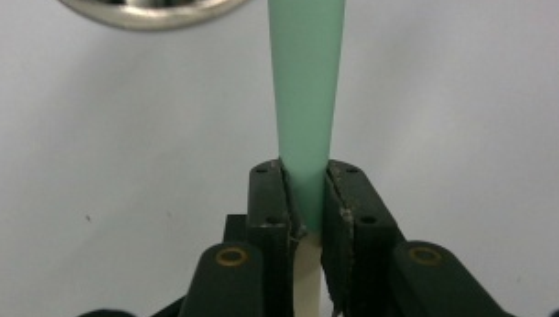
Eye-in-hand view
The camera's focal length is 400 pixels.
the spatula at 308,81 or pixel 87,281 farther away = pixel 87,281
pixel 372,262 to the spatula at 308,81 dist (centimetres) = 3.7
pixel 372,262 range from camera (centimetres) = 7.6
